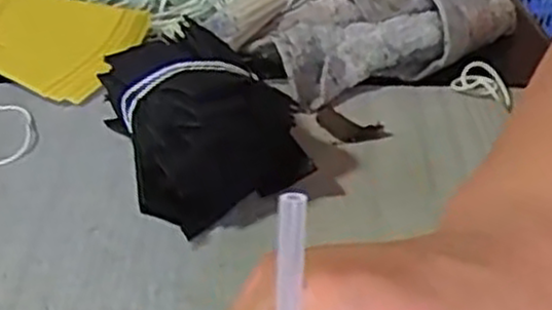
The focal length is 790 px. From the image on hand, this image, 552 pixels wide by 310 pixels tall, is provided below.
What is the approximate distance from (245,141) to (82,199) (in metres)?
0.074

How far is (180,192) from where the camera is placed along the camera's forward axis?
0.300m

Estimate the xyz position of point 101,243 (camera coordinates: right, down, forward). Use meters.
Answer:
(-0.068, 0.034, 0.307)

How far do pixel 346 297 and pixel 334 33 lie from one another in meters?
0.270

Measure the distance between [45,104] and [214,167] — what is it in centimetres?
12.0

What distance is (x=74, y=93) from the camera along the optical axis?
0.388m

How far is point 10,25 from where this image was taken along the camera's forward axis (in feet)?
1.410

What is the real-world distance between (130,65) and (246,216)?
0.083 metres

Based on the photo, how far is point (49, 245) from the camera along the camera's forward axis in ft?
1.005

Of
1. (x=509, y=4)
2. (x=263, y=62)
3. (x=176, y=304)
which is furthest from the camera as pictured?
(x=509, y=4)

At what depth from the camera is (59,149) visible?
360mm

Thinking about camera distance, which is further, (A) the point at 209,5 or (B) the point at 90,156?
(A) the point at 209,5

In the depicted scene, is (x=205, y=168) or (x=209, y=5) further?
(x=209, y=5)

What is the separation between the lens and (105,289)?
0.934 feet

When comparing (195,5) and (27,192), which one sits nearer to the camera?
(27,192)

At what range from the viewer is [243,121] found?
30.4 cm

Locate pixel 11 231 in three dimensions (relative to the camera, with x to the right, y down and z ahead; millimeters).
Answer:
(-104, 30, 315)

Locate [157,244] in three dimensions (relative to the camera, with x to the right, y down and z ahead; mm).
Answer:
(-45, 35, 303)

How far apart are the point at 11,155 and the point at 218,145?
0.110 m

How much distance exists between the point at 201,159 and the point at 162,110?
2.5 cm

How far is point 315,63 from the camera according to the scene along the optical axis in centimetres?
39.1

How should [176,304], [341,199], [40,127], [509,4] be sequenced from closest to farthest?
1. [176,304]
2. [341,199]
3. [40,127]
4. [509,4]

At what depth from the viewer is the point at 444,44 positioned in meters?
0.407
